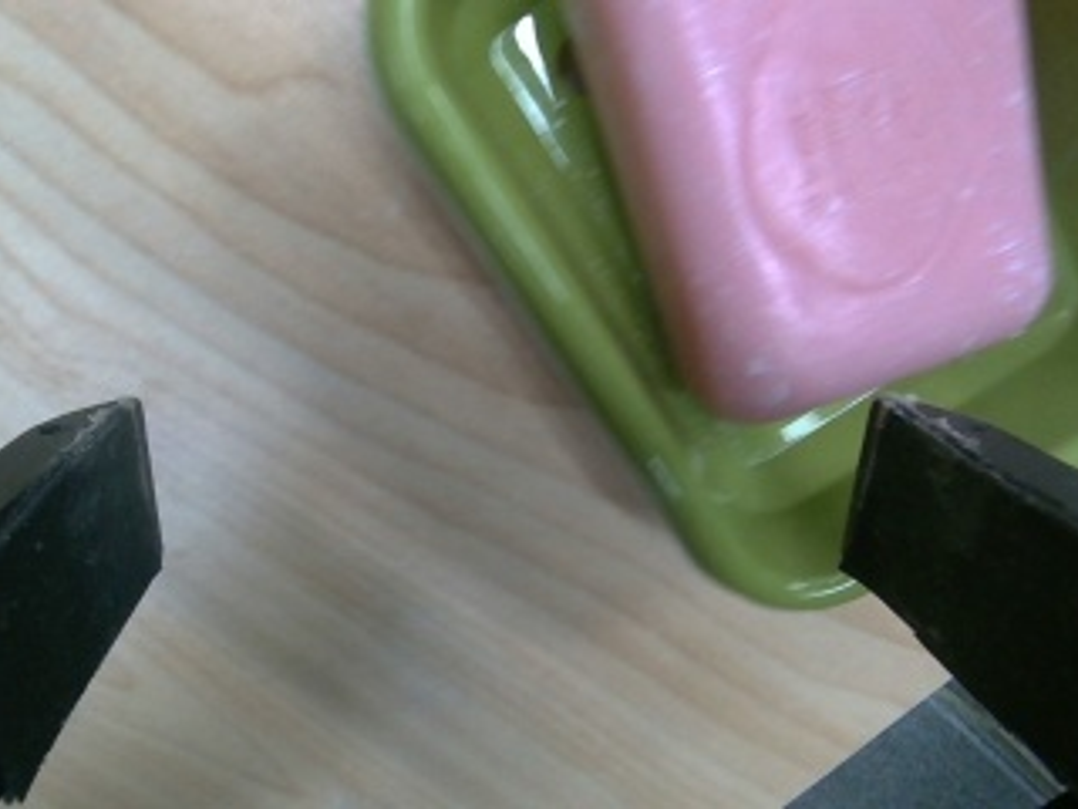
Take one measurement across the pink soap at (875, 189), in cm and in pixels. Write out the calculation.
Real size ~ 5.8 cm
Opposite edges: (631, 214), (1040, 173)
Apparent size = sqrt((1040 - 631)**2 + (214 - 173)**2) = 411 px
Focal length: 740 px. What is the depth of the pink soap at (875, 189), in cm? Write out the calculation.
Depth = focal length * real size / apparent size = 740 * 5.8 / 411 = 10.4 cm
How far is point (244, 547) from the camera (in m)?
0.16
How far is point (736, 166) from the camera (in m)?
0.10
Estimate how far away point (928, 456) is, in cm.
7.7
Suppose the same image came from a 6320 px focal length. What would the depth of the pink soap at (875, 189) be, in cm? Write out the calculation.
Depth = focal length * real size / apparent size = 6320 * 5.8 / 411 = 89.2 cm
